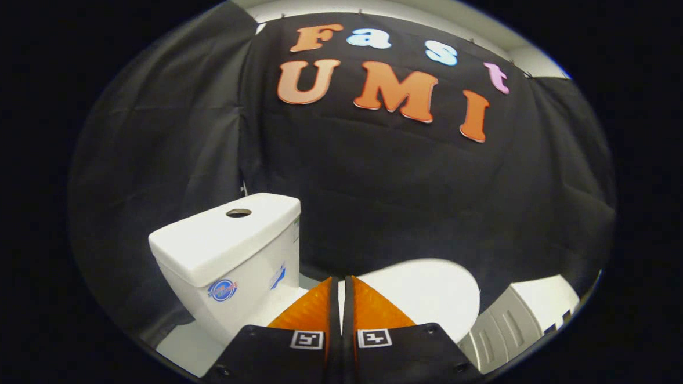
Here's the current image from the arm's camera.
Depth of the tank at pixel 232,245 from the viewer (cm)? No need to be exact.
Close to 22 cm.
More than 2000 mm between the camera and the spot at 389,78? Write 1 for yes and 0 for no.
0
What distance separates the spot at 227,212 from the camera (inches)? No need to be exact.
About 13 in.
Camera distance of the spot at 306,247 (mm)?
Roughly 1156 mm.
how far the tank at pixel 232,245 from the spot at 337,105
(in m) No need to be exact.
~0.90 m
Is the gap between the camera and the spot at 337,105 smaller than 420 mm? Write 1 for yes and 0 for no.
0
